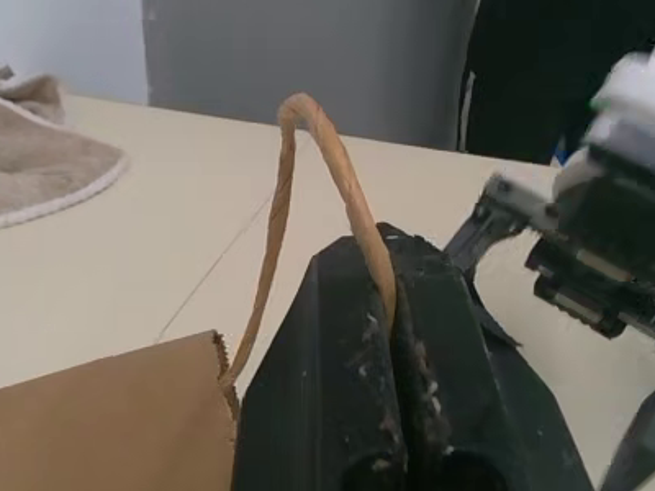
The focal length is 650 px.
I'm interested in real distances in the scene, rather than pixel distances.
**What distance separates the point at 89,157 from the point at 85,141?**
Just about 2.5cm.

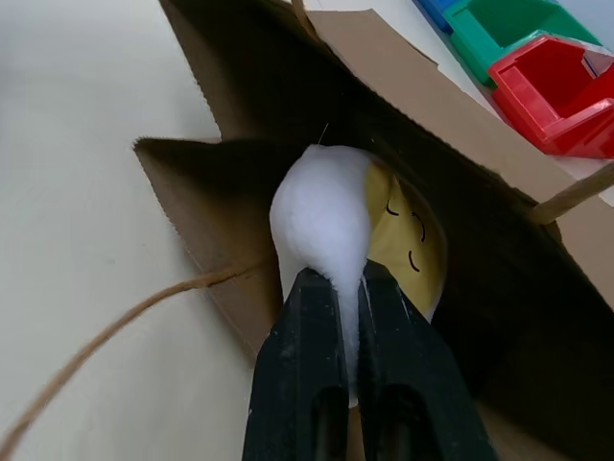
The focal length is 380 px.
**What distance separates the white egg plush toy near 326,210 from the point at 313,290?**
Just about 2.0cm.

